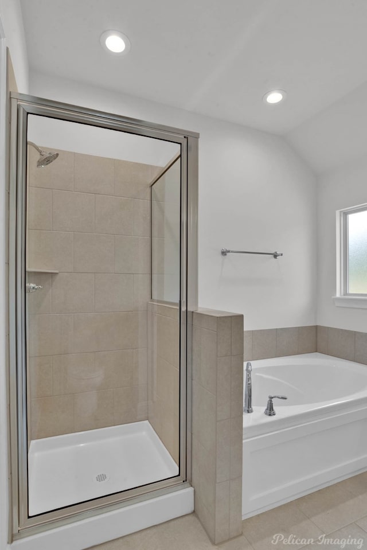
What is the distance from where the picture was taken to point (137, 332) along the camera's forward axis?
1.92m

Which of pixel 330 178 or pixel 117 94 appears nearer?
pixel 117 94

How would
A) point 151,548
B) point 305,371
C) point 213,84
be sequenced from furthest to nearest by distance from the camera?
1. point 305,371
2. point 213,84
3. point 151,548

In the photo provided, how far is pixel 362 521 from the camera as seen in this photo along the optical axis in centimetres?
154

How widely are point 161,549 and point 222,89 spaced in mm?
2770

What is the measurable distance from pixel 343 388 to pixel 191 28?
2717 mm

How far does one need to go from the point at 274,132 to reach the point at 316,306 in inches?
67.5

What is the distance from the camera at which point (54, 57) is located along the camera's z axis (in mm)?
1923

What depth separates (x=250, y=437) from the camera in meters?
1.53

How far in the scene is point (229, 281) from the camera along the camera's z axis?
2588 millimetres

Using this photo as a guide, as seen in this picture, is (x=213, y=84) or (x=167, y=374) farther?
(x=213, y=84)

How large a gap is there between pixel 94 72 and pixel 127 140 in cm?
77

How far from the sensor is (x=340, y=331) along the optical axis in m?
2.74

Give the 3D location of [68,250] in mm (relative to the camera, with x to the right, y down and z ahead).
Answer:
(-676, -142, 1773)

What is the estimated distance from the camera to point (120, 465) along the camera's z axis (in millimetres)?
1681

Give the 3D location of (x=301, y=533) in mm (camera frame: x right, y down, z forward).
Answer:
(575, 1256, 1465)

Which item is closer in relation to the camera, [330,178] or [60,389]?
[60,389]

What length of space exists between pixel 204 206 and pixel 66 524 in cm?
216

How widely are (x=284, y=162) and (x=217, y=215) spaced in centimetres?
93

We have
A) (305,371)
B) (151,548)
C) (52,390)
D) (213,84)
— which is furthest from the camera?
(305,371)

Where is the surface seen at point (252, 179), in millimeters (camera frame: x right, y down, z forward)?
(612, -850, 2695)

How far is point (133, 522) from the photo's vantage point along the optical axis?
1461 mm

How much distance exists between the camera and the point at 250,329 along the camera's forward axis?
2.68 m
